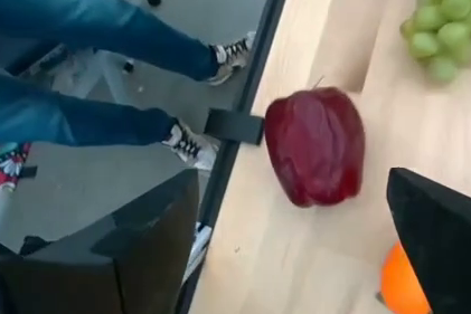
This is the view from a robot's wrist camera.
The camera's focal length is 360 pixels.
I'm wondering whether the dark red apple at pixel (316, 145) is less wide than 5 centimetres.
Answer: no
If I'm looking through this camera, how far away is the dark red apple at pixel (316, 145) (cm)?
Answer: Roughly 23 centimetres from the viewpoint.
